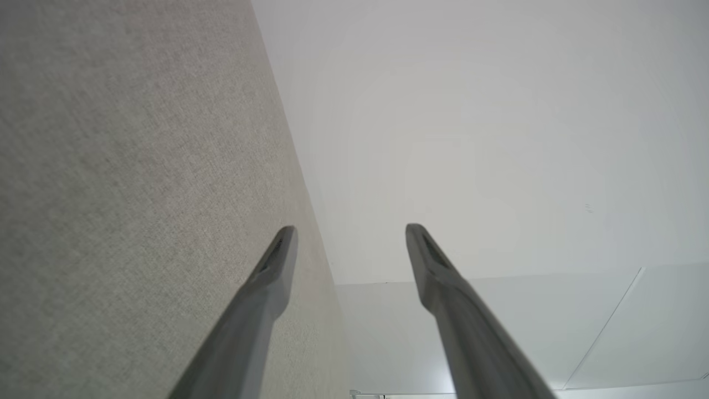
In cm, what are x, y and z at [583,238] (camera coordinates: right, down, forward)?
(43.5, 8.6, 50.0)

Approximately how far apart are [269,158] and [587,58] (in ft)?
1.489

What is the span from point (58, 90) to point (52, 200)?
0.048 metres

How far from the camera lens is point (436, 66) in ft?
1.289

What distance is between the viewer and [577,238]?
50.3 cm

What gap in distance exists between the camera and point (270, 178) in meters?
0.284

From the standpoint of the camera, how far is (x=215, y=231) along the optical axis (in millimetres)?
195

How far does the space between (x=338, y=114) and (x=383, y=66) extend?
10.1 cm

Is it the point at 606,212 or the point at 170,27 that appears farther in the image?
the point at 606,212

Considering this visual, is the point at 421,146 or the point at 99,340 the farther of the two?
the point at 421,146

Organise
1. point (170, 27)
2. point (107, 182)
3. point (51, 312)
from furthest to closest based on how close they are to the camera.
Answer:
point (170, 27) → point (107, 182) → point (51, 312)

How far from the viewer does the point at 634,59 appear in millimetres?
364

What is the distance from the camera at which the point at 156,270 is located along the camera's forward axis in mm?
151

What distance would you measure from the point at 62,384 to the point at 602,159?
0.641 m

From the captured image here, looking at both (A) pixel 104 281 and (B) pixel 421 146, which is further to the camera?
(B) pixel 421 146

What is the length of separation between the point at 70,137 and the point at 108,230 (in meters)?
0.046

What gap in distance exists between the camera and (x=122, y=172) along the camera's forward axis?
13.7cm

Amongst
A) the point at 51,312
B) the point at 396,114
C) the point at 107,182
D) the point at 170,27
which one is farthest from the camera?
the point at 396,114

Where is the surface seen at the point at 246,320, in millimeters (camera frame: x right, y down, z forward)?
(-26, 31, 66)

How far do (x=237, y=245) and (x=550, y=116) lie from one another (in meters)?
0.476

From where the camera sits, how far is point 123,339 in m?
0.132

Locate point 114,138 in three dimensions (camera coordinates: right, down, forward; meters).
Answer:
(-0.120, -0.027, 0.134)

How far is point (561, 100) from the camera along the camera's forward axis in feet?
1.318
